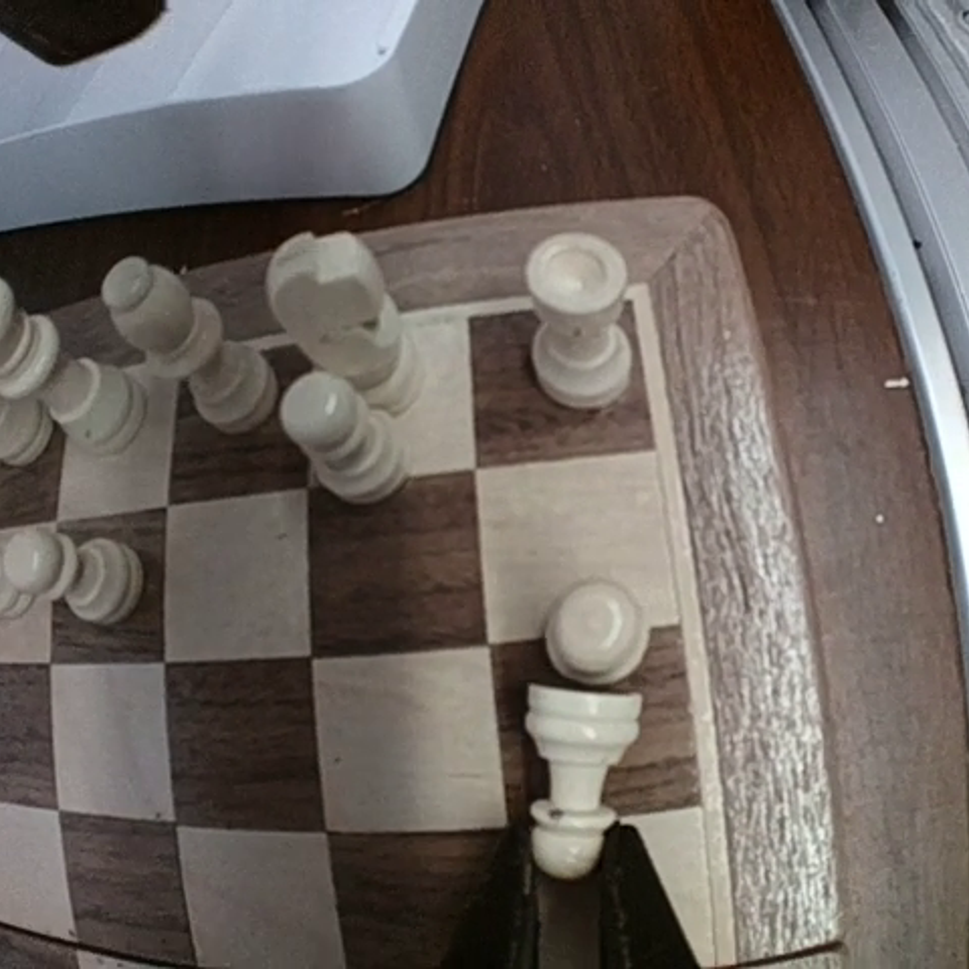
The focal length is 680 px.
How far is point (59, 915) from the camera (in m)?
0.09
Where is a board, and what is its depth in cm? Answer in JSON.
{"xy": [727, 505], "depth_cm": 11.1}
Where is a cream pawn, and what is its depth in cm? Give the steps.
Pixel: (598, 630)
Edge pixels: (570, 589), (621, 678)
Apparent size = √((621 - 570)² + (678 - 589)²) = 103 px
True size ≈ 1.4 cm
Depth = focal length · true size / apparent size = 680 · 1.4 / 103 = 9.2 cm
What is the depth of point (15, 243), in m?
0.17
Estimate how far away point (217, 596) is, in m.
0.11
